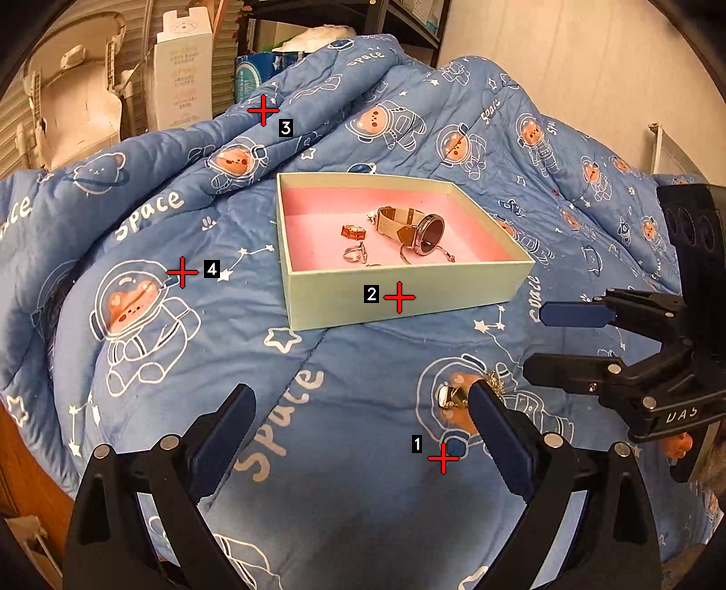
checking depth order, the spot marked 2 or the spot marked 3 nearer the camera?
the spot marked 2
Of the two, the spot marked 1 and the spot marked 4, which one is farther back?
the spot marked 4
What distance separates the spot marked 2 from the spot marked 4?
approximately 16.3 centimetres
